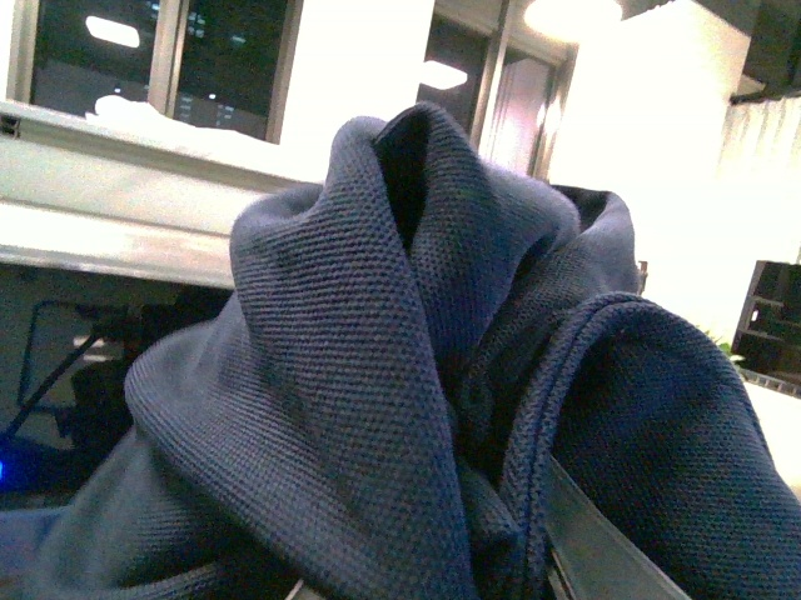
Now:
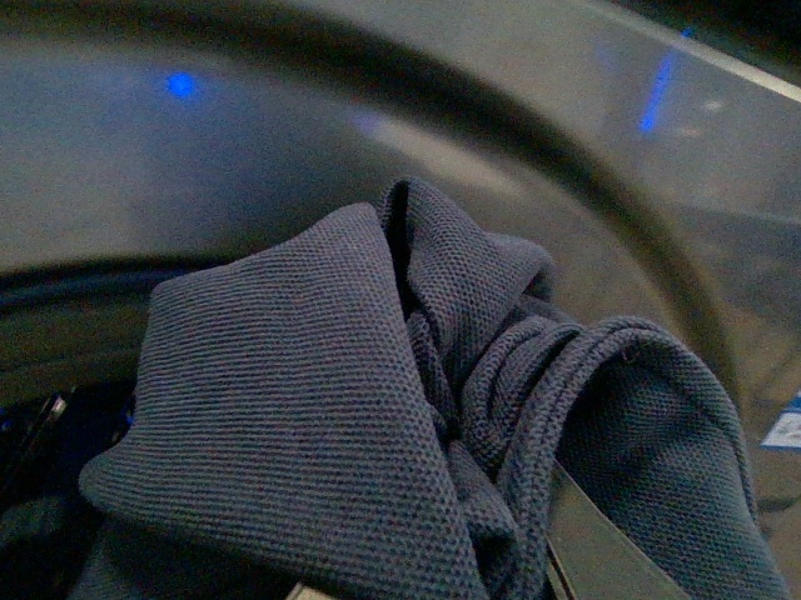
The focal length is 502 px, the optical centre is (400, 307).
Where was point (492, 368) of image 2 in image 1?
moved
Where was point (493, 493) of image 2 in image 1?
on the gripper
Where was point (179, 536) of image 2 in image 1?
on the gripper
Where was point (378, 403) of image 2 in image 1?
moved
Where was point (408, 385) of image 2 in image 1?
moved
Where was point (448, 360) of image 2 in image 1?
moved
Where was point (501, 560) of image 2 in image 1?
on the gripper
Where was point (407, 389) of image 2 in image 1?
moved
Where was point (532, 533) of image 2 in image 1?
on the gripper
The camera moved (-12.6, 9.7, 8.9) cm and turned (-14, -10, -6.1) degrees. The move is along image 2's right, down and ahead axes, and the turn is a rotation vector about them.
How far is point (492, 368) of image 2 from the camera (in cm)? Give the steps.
Same point in image 1: it moved, so can't triangulate
Depth by eye: about 8.0 cm
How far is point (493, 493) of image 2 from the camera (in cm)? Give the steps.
Same point in image 1: it moves with the camera, so can't triangulate
Depth by eye: about 6.5 cm
